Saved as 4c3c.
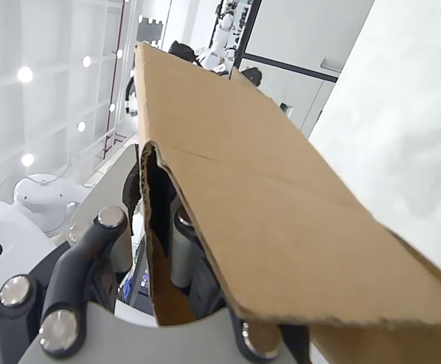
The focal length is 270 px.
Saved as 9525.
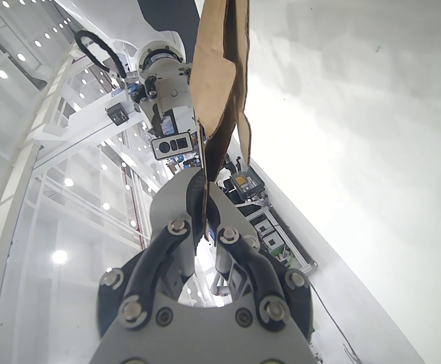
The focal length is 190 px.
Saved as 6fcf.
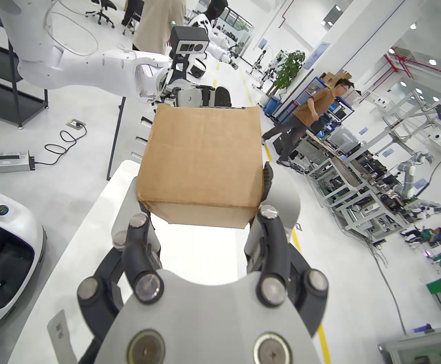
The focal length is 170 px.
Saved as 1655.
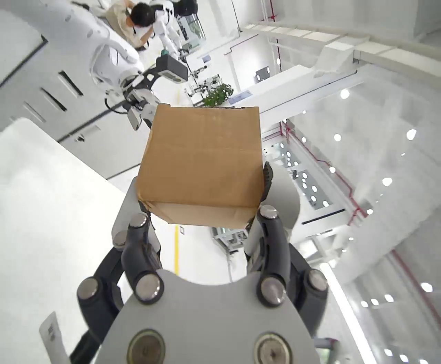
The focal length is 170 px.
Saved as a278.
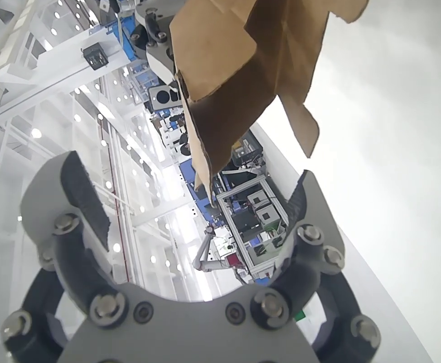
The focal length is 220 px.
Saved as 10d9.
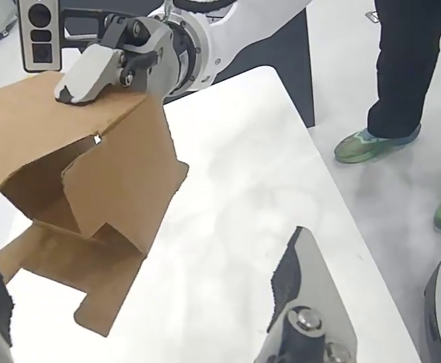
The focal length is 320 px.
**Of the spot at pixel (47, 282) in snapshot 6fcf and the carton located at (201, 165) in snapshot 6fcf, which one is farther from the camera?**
the spot at pixel (47, 282) in snapshot 6fcf

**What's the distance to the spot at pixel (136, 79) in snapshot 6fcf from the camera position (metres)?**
0.42m

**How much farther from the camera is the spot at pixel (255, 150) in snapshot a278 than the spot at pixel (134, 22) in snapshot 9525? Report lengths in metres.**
2.86m

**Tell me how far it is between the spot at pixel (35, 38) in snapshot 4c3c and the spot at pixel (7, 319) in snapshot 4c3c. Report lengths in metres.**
5.65m

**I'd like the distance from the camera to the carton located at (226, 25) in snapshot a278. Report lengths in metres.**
0.10m

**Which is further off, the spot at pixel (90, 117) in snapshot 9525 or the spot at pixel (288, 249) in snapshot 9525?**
the spot at pixel (90, 117) in snapshot 9525

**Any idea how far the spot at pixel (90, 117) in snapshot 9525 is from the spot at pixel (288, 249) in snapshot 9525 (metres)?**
5.86m

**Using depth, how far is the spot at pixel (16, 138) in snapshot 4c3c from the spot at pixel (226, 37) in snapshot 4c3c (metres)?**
4.51m

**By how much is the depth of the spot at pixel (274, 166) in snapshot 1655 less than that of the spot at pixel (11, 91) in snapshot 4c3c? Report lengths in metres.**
3.77m

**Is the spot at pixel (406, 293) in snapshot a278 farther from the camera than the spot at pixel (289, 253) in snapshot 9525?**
no

